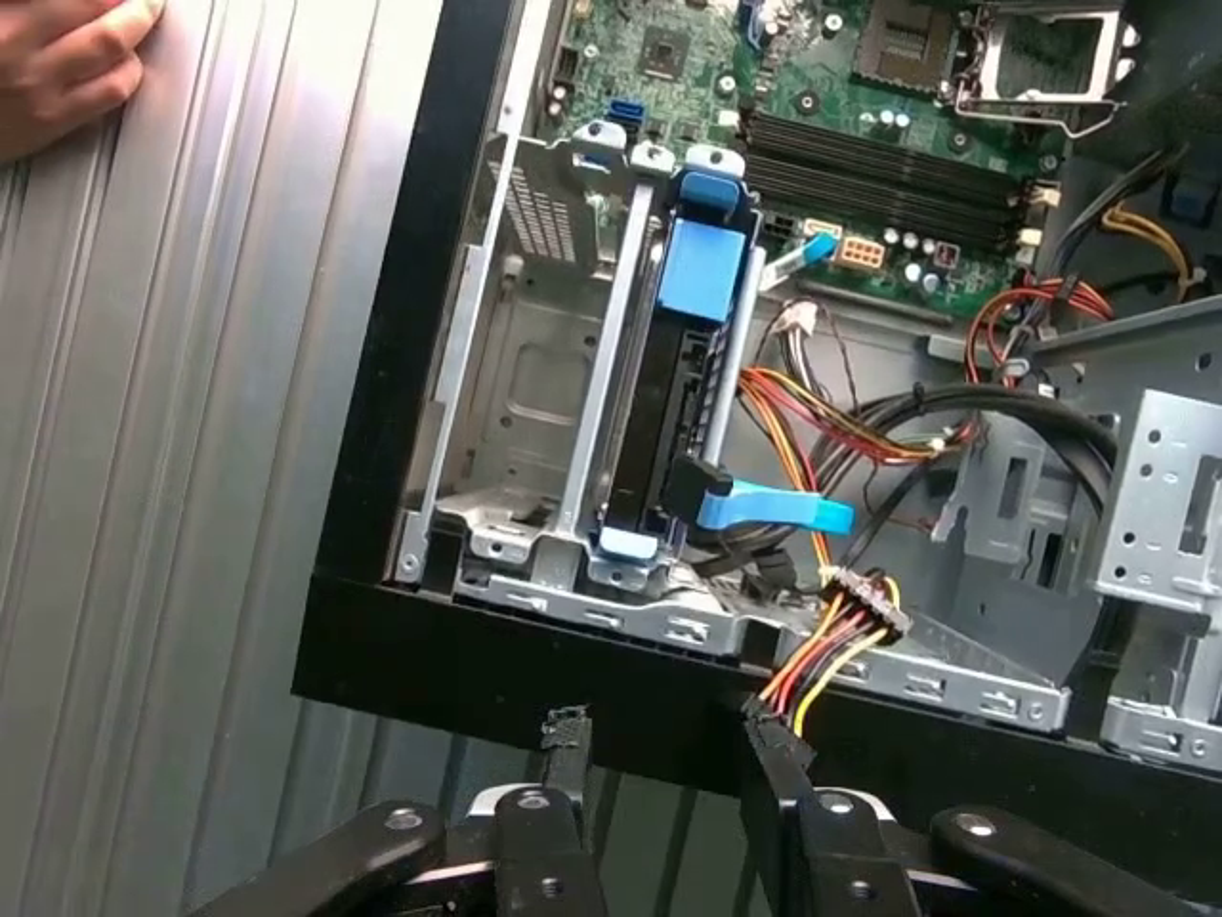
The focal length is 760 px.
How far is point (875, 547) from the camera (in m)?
0.373
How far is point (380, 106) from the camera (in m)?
0.374
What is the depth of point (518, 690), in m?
0.204
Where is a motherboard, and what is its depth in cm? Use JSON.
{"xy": [825, 90], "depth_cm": 35.5}
